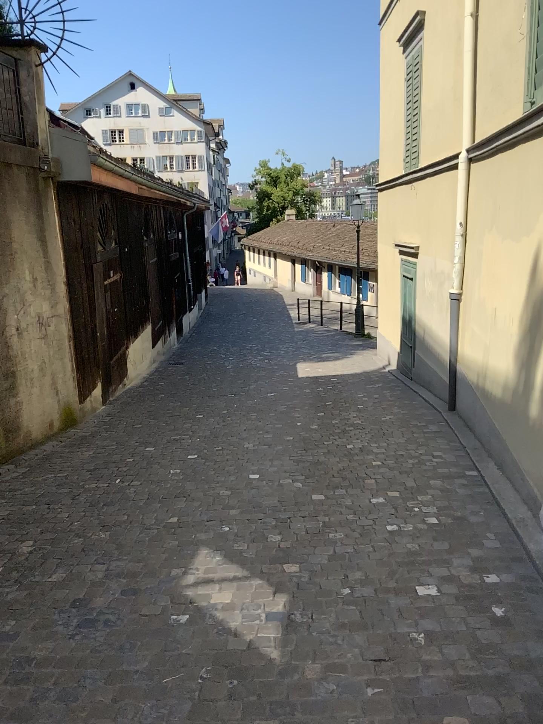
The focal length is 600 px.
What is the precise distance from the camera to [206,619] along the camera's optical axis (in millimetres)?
2752

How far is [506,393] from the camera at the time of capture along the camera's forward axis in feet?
14.7

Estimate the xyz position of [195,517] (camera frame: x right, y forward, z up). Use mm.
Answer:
(-523, 4070, -1064)

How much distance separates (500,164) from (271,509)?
3.08 metres

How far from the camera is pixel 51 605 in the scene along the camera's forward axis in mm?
2992

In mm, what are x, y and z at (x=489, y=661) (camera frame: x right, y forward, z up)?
(840, 2340, -1171)

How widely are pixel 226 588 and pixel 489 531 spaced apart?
5.22 ft

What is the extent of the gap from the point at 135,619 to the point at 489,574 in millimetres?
1740

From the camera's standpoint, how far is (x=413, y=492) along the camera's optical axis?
4.31 meters

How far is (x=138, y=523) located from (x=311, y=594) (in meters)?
1.54

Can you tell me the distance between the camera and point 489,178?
16.0 feet

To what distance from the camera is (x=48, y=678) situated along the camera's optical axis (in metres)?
2.39

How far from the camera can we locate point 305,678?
2287 mm

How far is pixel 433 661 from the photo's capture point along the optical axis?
7.71ft

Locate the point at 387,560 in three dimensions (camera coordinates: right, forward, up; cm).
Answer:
(62, 325, -108)

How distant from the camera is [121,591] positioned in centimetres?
307
